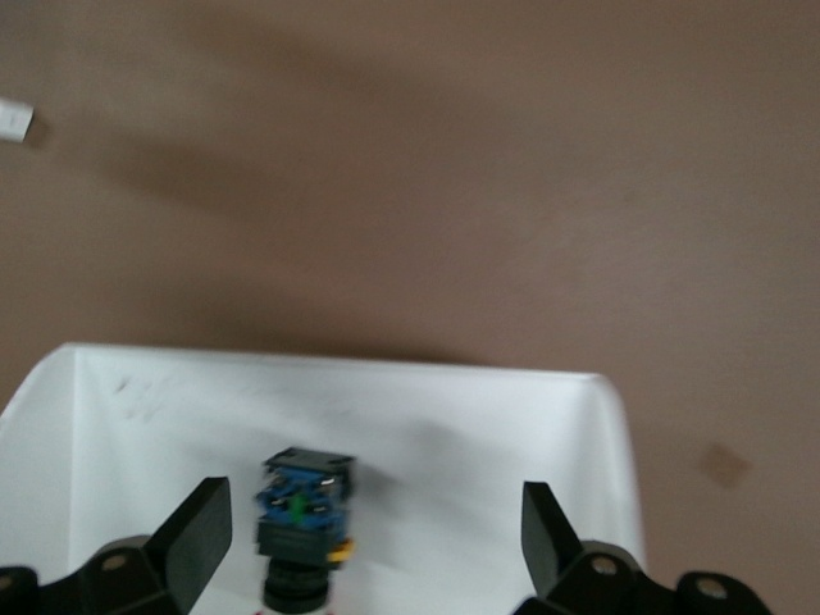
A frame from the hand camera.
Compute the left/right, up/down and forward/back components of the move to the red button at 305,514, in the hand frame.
37mm to the left / 39mm down / 55mm forward
